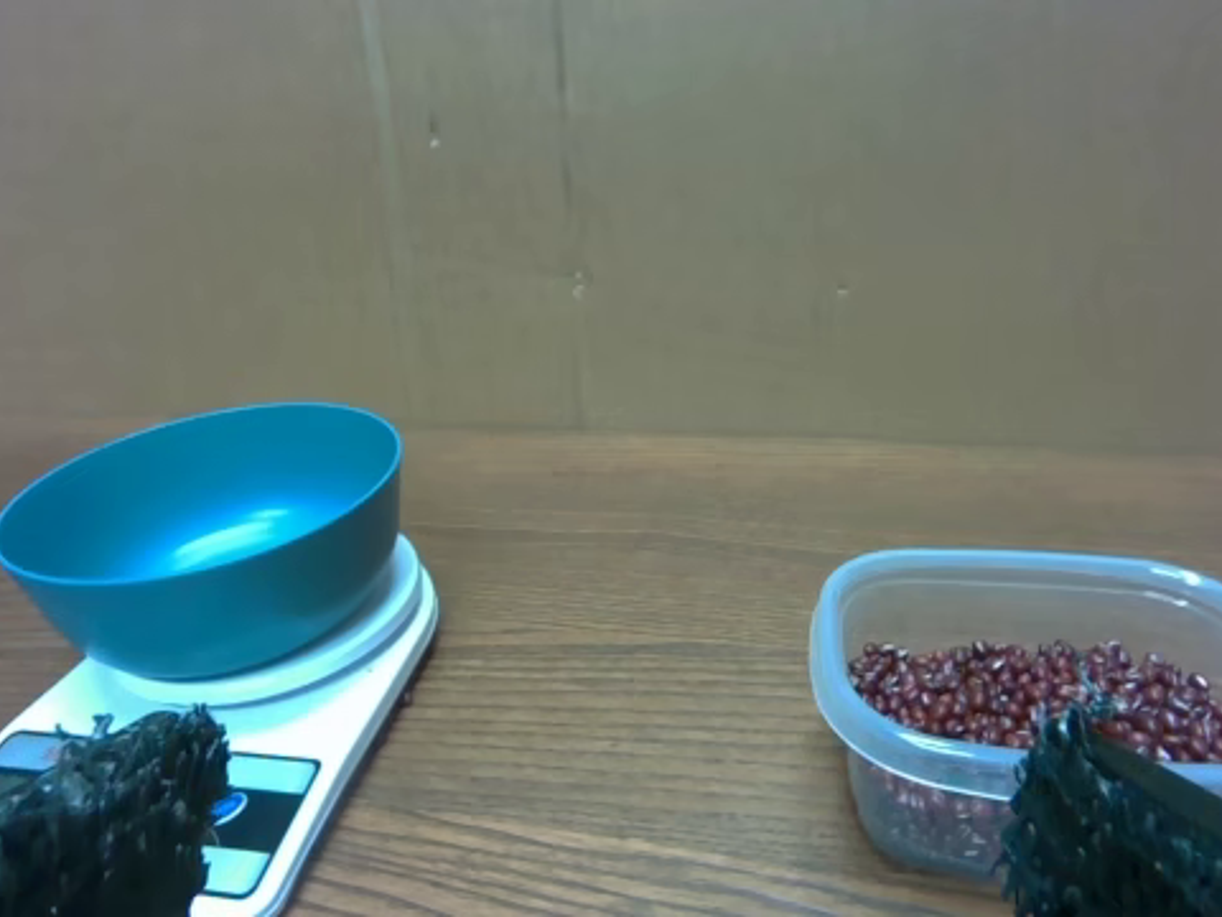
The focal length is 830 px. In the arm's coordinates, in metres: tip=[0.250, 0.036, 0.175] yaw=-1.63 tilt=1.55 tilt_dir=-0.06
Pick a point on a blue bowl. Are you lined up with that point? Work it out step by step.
Blue bowl: at (222, 495)
Spot straight below the gripper: below the image
Gap right in the image ≈ -0.222 m
Gap up in the image ≈ 0.313 m
Image right, in the arm's axes = (cos(yaw), sin(yaw)) = (cos(-1.63), sin(-1.63)) = (-0.059, -0.998)
Image up, in the arm's axes = (-sin(yaw), cos(yaw)) = (0.998, -0.059)
Move = gap right * image right + gap up * image up = -0.222 * (-0.059, -0.998) + 0.313 * (0.998, -0.059) = (0.325, 0.203) m
Target = tip + move = (0.250, 0.036) + (0.325, 0.203) = (0.575, 0.239) m
Length of the move = sqrt(0.325^2 + 0.203^2) = 0.383 m
Lined up (within 0.02 m)? 0.383 >= 0.02, so no
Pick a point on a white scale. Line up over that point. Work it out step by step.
White scale: at (304, 711)
Spot straight below the gripper: below the image
Gap right in the image ≈ -0.142 m
Gap up in the image ≈ 0.191 m
Image right, in the arm's axes = (cos(yaw), sin(yaw)) = (cos(-1.63), sin(-1.63)) = (-0.059, -0.998)
Image up, in the arm's axes = (-sin(yaw), cos(yaw)) = (0.998, -0.059)
Move = gap right * image right + gap up * image up = -0.142 * (-0.059, -0.998) + 0.191 * (0.998, -0.059) = (0.199, 0.130) m
Target = tip + move = (0.250, 0.036) + (0.199, 0.130) = (0.449, 0.166) m
Length of the move = sqrt(0.199^2 + 0.130^2) = 0.238 m
Lined up already (within 0.02 m)? 0.238 >= 0.02, so no
